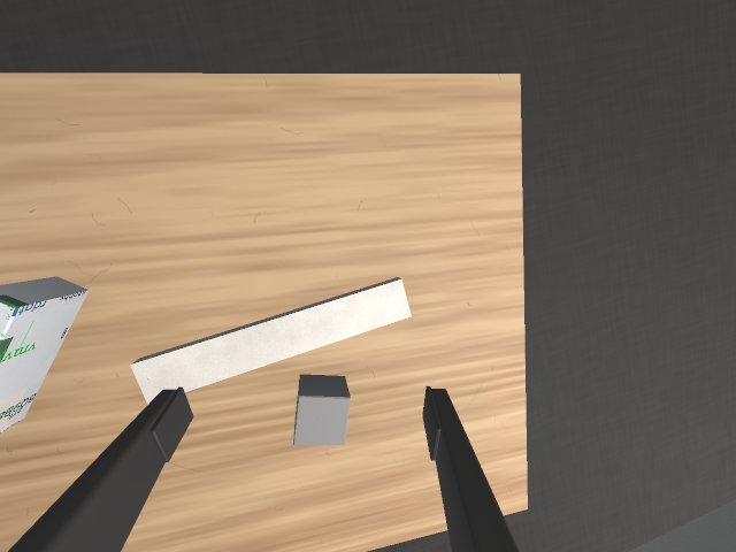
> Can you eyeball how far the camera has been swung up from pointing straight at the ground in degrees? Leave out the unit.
13
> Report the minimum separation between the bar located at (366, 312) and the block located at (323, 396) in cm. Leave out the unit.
1.5
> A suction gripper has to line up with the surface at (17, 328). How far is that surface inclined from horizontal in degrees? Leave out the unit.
90
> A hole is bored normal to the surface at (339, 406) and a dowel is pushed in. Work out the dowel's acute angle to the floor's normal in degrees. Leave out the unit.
0
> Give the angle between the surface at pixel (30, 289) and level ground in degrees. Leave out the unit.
90
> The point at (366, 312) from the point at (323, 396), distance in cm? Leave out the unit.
5.2
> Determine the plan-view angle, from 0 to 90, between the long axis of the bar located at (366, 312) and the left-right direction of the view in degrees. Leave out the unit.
16
